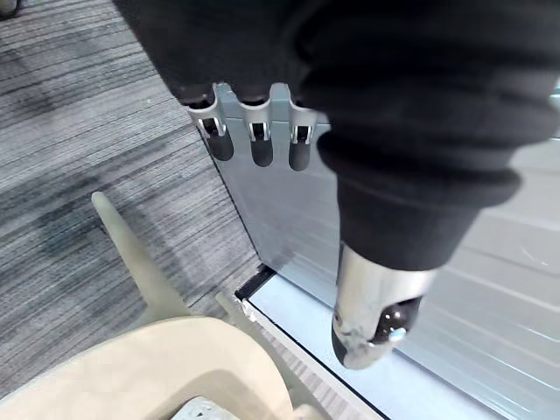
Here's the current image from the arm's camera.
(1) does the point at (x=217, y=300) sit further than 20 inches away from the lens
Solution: Yes
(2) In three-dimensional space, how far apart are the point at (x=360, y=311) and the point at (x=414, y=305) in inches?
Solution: About 0.5 inches
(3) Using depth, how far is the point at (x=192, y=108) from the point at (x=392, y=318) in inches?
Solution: About 4.5 inches
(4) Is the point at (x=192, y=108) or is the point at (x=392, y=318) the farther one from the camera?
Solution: The point at (x=192, y=108)
